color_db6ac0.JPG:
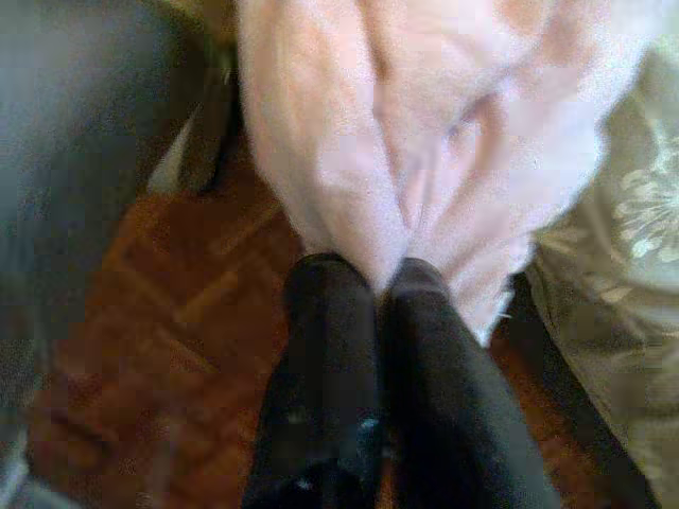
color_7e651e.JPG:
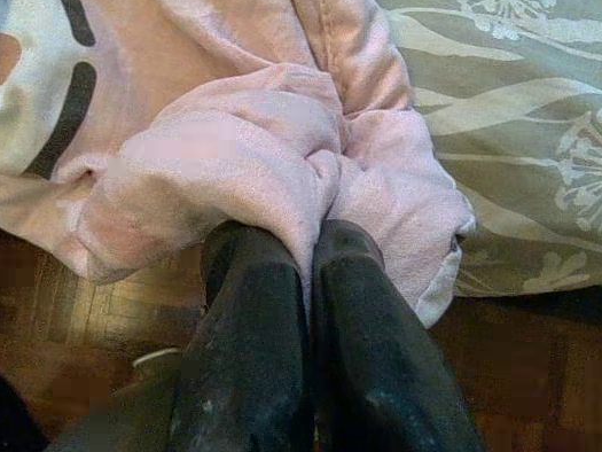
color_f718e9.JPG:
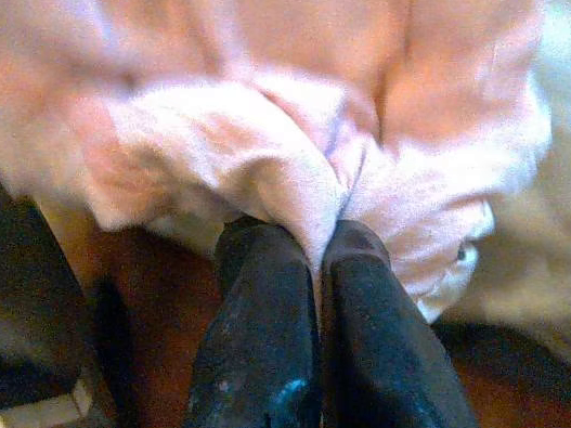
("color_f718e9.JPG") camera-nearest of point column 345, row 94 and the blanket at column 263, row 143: The blanket at column 263, row 143.
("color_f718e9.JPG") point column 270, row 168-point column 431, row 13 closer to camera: Point column 270, row 168.
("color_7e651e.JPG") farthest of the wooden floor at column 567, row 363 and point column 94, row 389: The wooden floor at column 567, row 363.
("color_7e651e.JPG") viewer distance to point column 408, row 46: 24.2 cm.
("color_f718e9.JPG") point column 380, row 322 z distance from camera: 6.2 cm.
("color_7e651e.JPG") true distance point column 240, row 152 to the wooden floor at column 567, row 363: 82.4 cm.
